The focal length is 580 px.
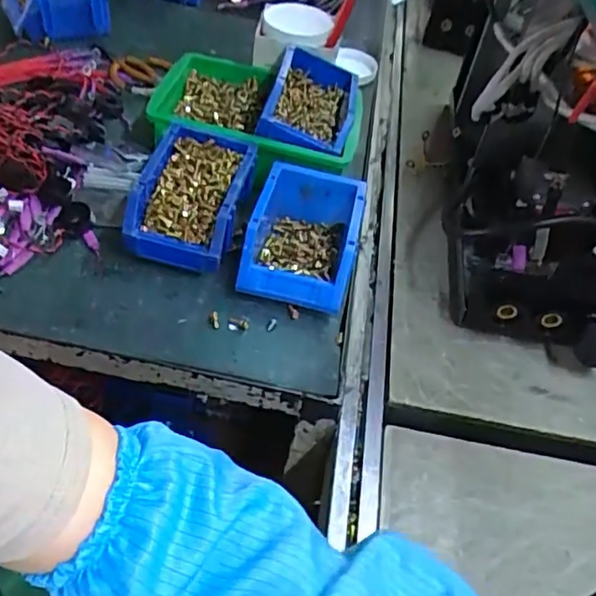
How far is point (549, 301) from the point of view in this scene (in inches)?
23.13

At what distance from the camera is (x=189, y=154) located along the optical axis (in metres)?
0.64

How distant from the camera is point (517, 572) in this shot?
469mm

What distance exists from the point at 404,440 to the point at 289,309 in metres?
0.17

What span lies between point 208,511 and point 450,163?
689 millimetres

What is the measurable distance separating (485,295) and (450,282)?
0.239 ft

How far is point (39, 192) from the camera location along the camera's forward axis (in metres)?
0.62

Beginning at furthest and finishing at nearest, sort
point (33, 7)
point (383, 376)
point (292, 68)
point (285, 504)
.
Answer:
1. point (33, 7)
2. point (292, 68)
3. point (383, 376)
4. point (285, 504)

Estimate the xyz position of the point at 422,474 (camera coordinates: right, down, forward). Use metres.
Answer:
(0.110, 0.156, 0.513)

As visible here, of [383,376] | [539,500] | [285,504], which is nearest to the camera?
[285,504]

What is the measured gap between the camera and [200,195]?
61.6 centimetres

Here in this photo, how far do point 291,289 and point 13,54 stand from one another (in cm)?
56.0

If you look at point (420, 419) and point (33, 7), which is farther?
point (33, 7)

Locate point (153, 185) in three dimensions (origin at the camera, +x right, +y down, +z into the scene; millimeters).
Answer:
(-148, -115, 595)

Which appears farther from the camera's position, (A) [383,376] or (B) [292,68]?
(B) [292,68]

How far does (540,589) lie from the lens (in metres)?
0.46

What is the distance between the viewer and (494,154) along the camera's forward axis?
75.6 cm

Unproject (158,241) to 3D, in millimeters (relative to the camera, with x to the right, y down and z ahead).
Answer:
(-140, -57, 584)

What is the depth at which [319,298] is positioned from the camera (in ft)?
1.88

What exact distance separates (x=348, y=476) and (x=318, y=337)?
14.4 centimetres

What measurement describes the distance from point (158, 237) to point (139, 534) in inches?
14.80

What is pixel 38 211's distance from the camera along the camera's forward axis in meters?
0.62

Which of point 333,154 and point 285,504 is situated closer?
point 285,504
